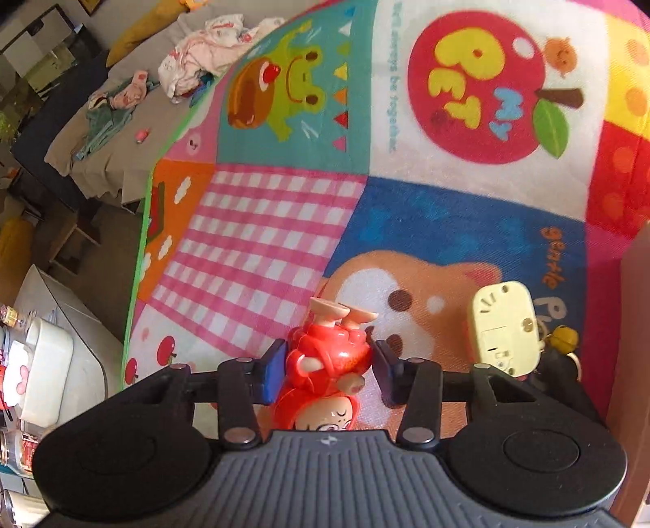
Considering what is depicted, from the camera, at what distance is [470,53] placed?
166mm

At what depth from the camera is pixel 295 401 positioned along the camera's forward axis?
0.410ft

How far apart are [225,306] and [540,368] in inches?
9.45

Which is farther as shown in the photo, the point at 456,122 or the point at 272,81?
the point at 272,81

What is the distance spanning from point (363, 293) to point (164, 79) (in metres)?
0.99

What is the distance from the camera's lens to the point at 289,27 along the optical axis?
0.25 metres

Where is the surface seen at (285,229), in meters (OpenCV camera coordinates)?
(-0.038, -0.040, 0.269)

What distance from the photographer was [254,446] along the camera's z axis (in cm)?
5.5

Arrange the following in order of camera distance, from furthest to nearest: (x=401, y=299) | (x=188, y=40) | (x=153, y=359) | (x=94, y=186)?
(x=94, y=186), (x=188, y=40), (x=153, y=359), (x=401, y=299)

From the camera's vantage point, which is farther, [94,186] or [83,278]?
[83,278]

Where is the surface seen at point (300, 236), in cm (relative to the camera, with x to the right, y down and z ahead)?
(-2.4, -3.2, 25.9)

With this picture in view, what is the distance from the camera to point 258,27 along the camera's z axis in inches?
23.53

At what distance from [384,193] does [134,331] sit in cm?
29.3

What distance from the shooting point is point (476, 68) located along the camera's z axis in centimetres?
17.1

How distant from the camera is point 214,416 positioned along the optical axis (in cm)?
20.4

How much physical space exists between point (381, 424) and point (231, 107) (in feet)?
1.16

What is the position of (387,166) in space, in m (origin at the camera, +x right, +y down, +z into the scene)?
(0.052, -0.095, 0.253)

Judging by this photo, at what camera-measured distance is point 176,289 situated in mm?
283

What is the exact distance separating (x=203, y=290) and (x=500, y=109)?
0.30m

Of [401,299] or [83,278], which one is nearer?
[401,299]

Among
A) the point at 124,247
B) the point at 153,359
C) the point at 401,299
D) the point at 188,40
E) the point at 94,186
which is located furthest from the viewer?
the point at 124,247

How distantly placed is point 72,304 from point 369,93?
41.22 inches

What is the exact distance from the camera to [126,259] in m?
1.25
